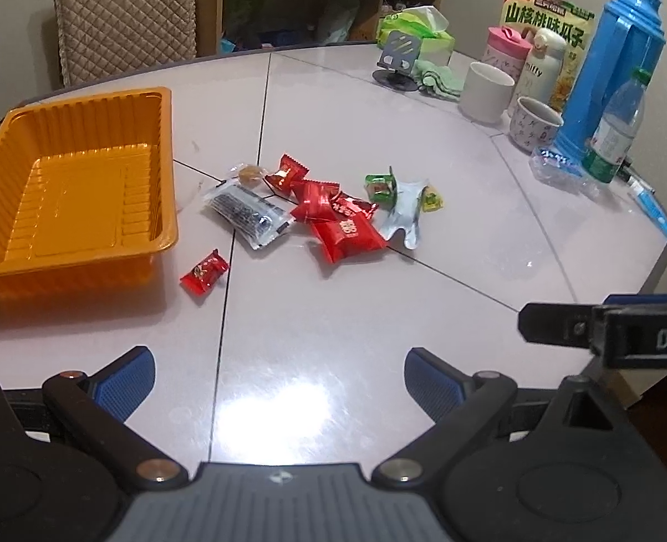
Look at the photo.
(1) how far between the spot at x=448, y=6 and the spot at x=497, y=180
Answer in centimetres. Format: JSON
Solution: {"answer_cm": 119.7}
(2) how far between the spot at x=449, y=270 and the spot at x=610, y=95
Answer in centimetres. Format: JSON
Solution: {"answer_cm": 44.9}
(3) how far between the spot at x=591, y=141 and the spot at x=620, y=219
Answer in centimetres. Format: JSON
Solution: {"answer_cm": 13.8}
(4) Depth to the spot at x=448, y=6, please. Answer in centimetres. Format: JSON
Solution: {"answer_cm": 132.1}
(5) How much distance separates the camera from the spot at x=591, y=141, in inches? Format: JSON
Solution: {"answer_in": 21.4}
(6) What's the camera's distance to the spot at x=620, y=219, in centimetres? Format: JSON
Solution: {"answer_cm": 56.8}
